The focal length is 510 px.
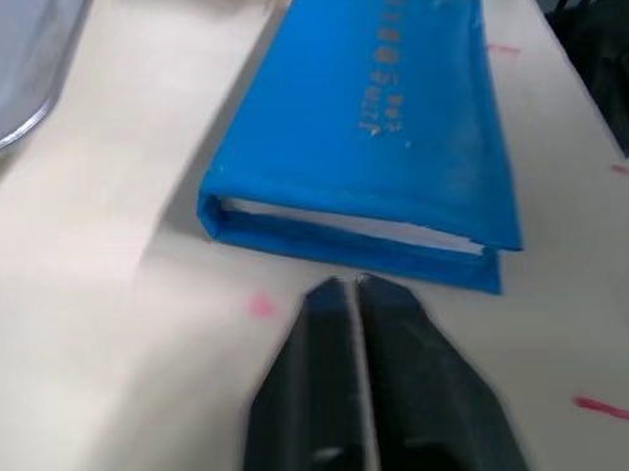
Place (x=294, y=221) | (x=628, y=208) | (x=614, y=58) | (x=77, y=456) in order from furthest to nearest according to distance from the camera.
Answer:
(x=614, y=58), (x=628, y=208), (x=294, y=221), (x=77, y=456)

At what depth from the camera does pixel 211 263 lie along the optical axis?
0.15 metres

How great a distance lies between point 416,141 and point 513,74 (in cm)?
13.8

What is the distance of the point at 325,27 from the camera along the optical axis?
192 millimetres

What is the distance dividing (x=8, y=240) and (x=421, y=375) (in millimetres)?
130

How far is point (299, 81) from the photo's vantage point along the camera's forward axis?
0.16 meters

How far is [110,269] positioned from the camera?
143mm

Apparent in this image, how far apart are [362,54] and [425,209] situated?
80 mm

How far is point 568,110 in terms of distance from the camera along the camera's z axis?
232mm

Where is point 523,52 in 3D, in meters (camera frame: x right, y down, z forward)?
(0.110, -0.096, 0.268)

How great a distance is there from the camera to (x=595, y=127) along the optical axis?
224 mm

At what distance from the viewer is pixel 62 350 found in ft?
0.41

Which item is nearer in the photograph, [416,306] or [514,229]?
[416,306]

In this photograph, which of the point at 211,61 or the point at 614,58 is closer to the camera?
the point at 211,61

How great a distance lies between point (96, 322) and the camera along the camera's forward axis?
0.13m

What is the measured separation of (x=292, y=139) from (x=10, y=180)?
0.09m

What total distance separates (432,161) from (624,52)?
0.84m

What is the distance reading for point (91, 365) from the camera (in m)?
0.12

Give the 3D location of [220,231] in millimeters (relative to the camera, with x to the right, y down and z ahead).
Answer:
(-26, -1, 142)

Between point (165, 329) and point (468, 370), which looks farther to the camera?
point (165, 329)

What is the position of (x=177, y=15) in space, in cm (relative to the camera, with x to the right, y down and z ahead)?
(-6.7, -10.7, 24.5)

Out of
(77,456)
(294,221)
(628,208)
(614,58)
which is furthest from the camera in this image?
(614,58)
